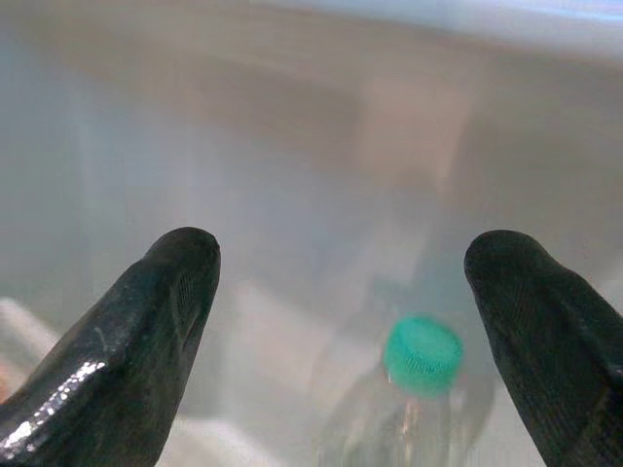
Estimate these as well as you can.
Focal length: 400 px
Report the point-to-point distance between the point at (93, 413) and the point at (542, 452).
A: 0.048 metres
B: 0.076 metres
B

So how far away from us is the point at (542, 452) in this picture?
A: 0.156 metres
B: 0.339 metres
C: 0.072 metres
C

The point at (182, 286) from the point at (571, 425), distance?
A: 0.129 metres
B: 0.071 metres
B

